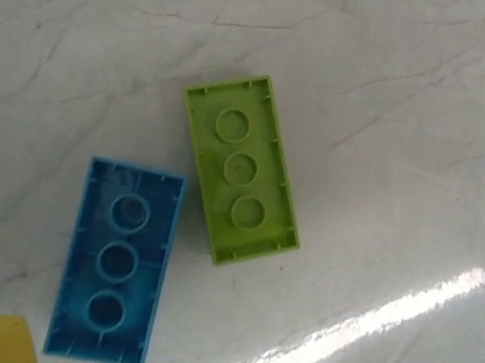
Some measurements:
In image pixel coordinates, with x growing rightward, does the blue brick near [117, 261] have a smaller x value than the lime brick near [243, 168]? yes
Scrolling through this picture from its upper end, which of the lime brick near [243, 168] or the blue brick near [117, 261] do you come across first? the lime brick
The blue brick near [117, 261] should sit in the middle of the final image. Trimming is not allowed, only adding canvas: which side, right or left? left
